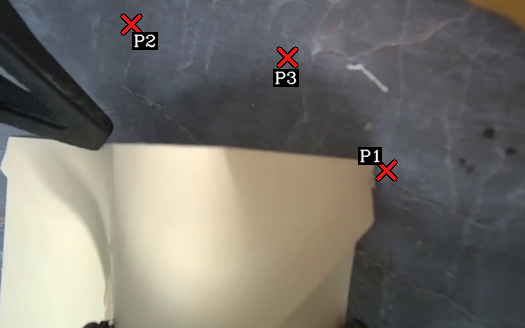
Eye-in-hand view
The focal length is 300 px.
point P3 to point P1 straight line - 0.05 m
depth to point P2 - 0.12 m
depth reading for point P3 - 0.11 m
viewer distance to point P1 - 0.10 m
